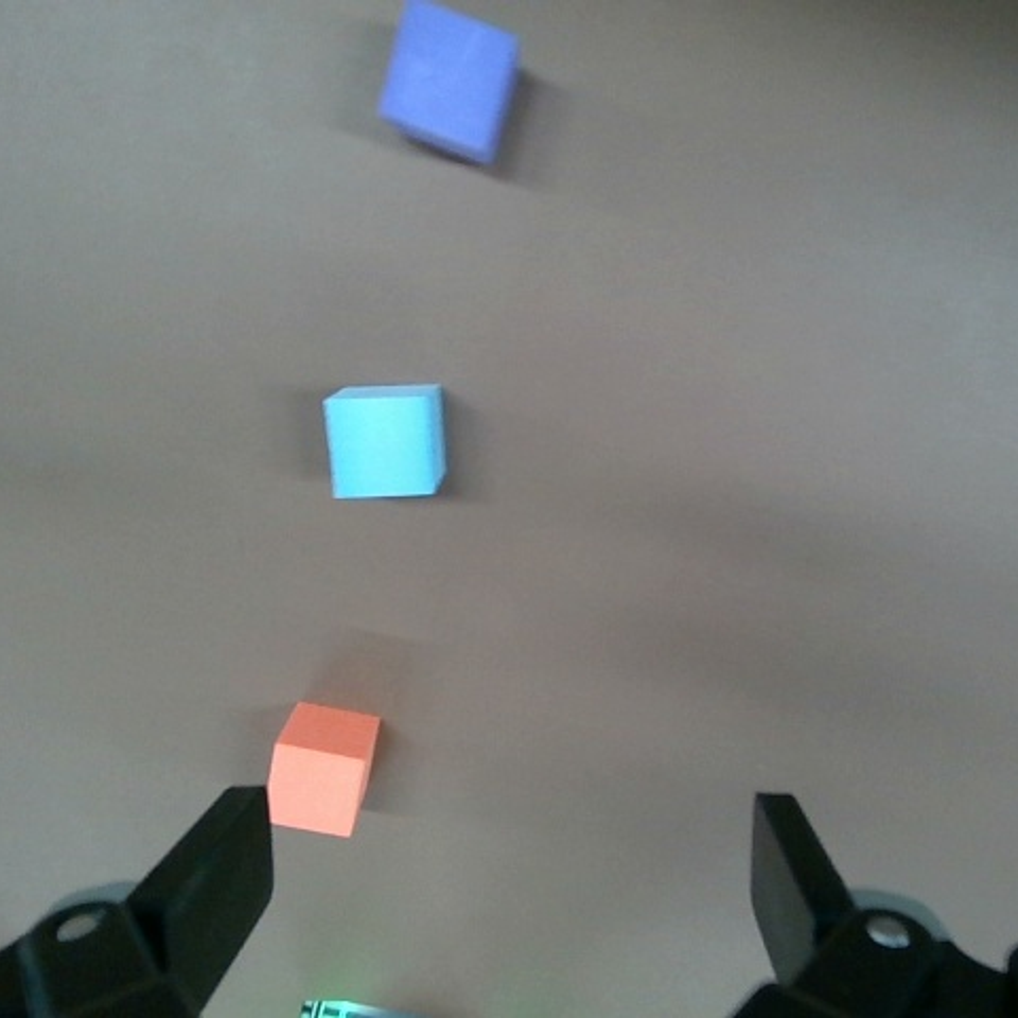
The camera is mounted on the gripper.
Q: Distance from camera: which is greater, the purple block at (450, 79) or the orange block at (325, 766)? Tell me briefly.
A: That's the orange block.
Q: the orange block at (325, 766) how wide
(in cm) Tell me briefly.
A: I'd say 6.6 centimeters.
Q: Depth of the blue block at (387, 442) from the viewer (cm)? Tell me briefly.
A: 48.9 centimeters, roughly.
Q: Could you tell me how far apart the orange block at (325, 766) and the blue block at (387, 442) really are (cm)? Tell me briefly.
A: Best guess: 22.9 centimeters.
